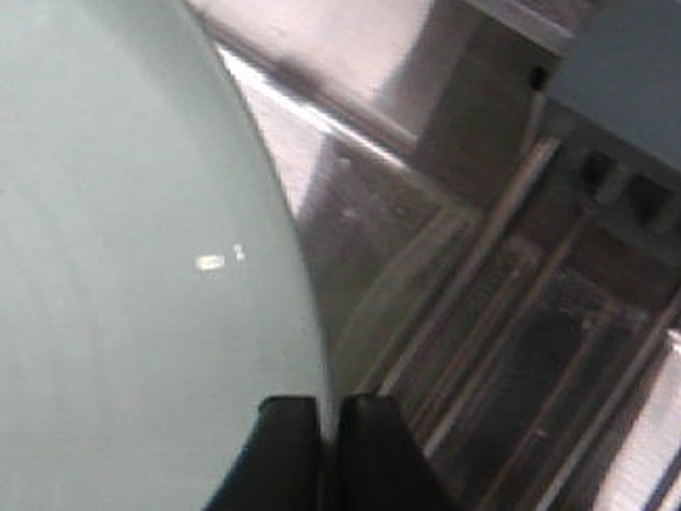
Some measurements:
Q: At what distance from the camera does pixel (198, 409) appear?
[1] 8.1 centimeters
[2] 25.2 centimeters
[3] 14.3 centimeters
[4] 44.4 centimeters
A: [3]
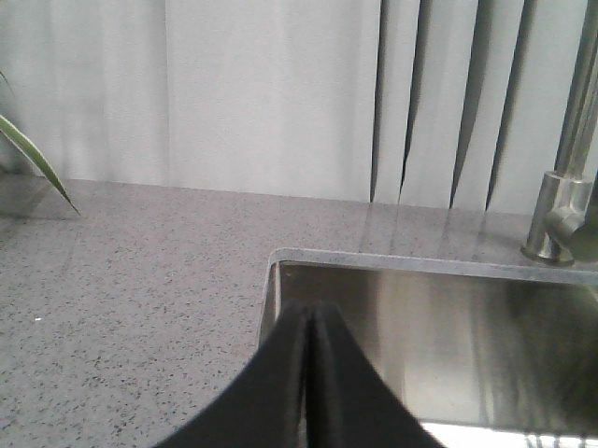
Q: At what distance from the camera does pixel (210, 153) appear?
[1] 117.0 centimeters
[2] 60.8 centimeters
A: [2]
